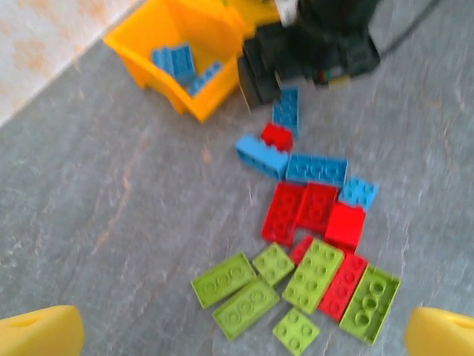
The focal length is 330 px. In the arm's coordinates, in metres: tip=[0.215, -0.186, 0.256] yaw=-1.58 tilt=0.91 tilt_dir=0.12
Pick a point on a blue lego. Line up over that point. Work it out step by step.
Blue lego: at (357, 193)
Where the gripper would land: (289, 346)
Offset right in the picture ≈ 0.082 m
Offset up in the picture ≈ 0.145 m
Picture right, in the arm's axes = (cos(yaw), sin(yaw)) = (cos(-1.58), sin(-1.58)) = (-0.009, -1.000)
Picture up, in the arm's axes = (-sin(yaw), cos(yaw)) = (1.000, -0.009)
Move = offset right × picture right + offset up × picture up = 0.082 × (-0.009, -1.000) + 0.145 × (1.000, -0.009) = (0.144, -0.083) m
Target = tip + move = (0.215, -0.186) + (0.144, -0.083) = (0.359, -0.269) m
Distance to move = √(0.144² + (-0.083)²) = 0.166 m
Lined up before moving (within 0.02 m)? 0.166 ≥ 0.02, so no
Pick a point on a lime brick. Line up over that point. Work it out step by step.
Lime brick: at (230, 274)
Where the gripper would land: (289, 346)
Offset right in the picture ≈ -0.057 m
Offset up in the picture ≈ 0.069 m
Picture right, in the arm's axes = (cos(yaw), sin(yaw)) = (cos(-1.58), sin(-1.58)) = (-0.009, -1.000)
Picture up, in the arm's axes = (-sin(yaw), cos(yaw)) = (1.000, -0.009)
Move = offset right × picture right + offset up × picture up = -0.057 × (-0.009, -1.000) + 0.069 × (1.000, -0.009) = (0.070, 0.056) m
Target = tip + move = (0.215, -0.186) + (0.070, 0.056) = (0.285, -0.130) m
Distance to move = √(0.070² + 0.056²) = 0.090 m
Lined up before moving (within 0.02 m)? 0.090 ≥ 0.02, so no
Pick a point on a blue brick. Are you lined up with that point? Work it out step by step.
Blue brick: at (264, 158)
Where the gripper would land: (289, 346)
Offset right in the picture ≈ -0.014 m
Offset up in the picture ≈ 0.193 m
Picture right, in the arm's axes = (cos(yaw), sin(yaw)) = (cos(-1.58), sin(-1.58)) = (-0.009, -1.000)
Picture up, in the arm's axes = (-sin(yaw), cos(yaw)) = (1.000, -0.009)
Move = offset right × picture right + offset up × picture up = -0.014 × (-0.009, -1.000) + 0.193 × (1.000, -0.009) = (0.193, 0.012) m
Target = tip + move = (0.215, -0.186) + (0.193, 0.012) = (0.408, -0.174) m
Distance to move = √(0.193² + 0.012²) = 0.193 m
Lined up (within 0.02 m)? 0.193 ≥ 0.02, so no
